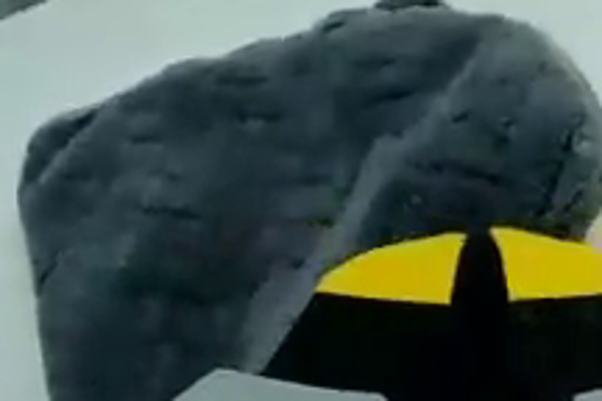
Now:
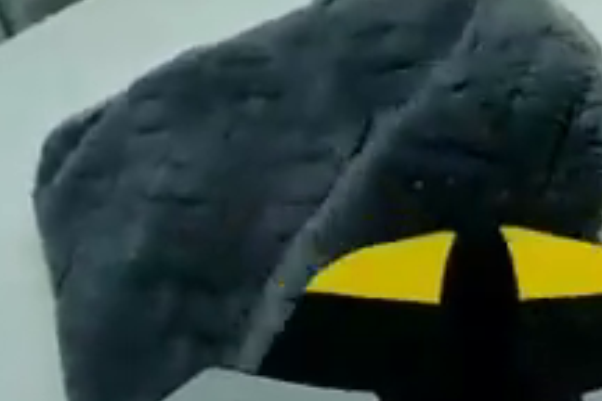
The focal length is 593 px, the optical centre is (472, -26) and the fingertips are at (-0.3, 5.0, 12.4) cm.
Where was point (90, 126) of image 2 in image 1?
[80, 128]
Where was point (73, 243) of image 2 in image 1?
[61, 244]
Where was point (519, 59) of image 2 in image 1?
[515, 95]
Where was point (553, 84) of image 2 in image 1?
[548, 117]
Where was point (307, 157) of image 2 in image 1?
[306, 180]
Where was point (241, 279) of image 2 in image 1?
[230, 293]
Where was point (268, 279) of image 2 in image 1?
[255, 295]
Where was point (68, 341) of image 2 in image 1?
[50, 339]
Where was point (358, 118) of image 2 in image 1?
[356, 147]
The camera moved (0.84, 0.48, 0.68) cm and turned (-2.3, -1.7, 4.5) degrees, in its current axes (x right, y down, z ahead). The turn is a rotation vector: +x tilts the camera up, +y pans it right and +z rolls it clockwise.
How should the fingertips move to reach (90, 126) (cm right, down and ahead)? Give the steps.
Match in image 1: (80, 128)
Lens distortion: large, but it has little effect on this depth
Corrected for the turn = (80, 128) rotated by (2.3, 1.7, -4.5) degrees = (121, 129)
Disparity in x = 121 − 90 = 31 px
Pixels from centre = 121 − 472 = -351 px
Depth = (focal length × move right − pixels from centre × move ahead) ÷ disparity = (593 × 0.84 − (-351) × 0.68) ÷ 31 = (498.12 − (-238.68)) ÷ 31 = 736.8 ÷ 31 = 23.8 cm
Right of the camera ≈ -18.6 cm
Down from the camera ≈ 7.4 cm
Offset = (right, down, depth) − fingertips = (-18.6, 7.4, 23.8) − (-0.3, 5.0, 12.4) = (-18.3, 2.4, 11.4) cm
Between the fingers? no
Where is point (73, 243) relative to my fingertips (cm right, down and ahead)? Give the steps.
Match in image 1: (61, 244)
Lens distortion: large, but it has little effect on this depth
Corrected for the turn = (61, 244) rotated by (2.3, 1.7, -4.5) degrees = (114, 240)
Disparity in x = 114 − 73 = 41 px
Pixels from centre = 114 − 472 = -358 px
Depth = (focal length × move right − pixels from centre × move ahead) ÷ disparity = (593 × 0.84 − (-358) × 0.68) ÷ 41 = (498.12 − (-243.44)) ÷ 41 = 741.56 ÷ 41 = 18.1 cm
Right of the camera ≈ -16.1 cm
Down from the camera ≈ 10.9 cm
Offset = (right, down, depth) − fingertips = (-16.1, 10.9, 18.1) − (-0.3, 5.0, 12.4) = (-15.8, 5.9, 5.7) cm
Between the fingers? no
